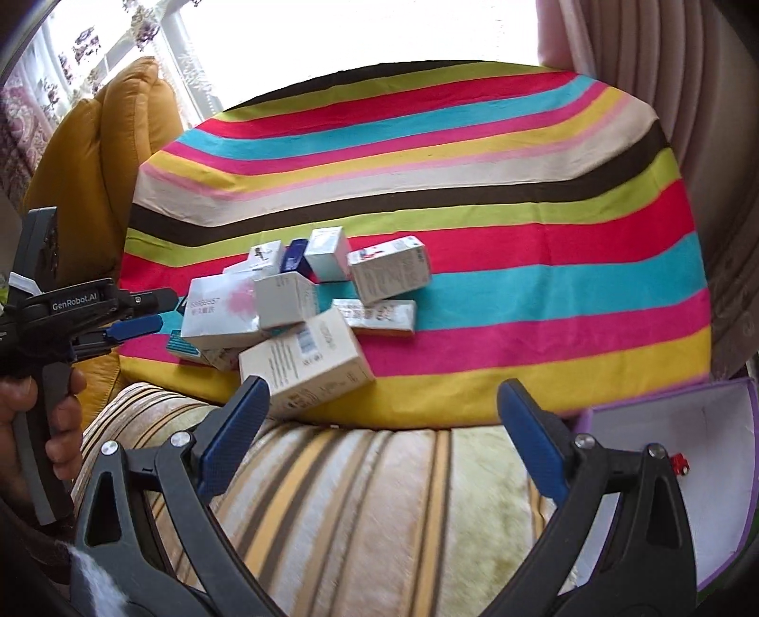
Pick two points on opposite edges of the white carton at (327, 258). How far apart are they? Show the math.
True size: about 5.6 cm
Edges: (326, 227), (328, 281)
Size in the image = sqrt((328 - 326)^2 + (281 - 227)^2) = 54 px
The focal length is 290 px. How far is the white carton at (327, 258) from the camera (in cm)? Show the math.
Depth = focal length * true size / size in the image = 290 * 5.6 / 54 = 30.1 cm
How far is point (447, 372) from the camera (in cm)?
23.1
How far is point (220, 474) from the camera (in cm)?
6.5
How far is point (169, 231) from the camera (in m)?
0.408
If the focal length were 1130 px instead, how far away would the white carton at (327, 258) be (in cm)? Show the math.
Depth = focal length * true size / size in the image = 1130 * 5.6 / 54 = 117.2 cm
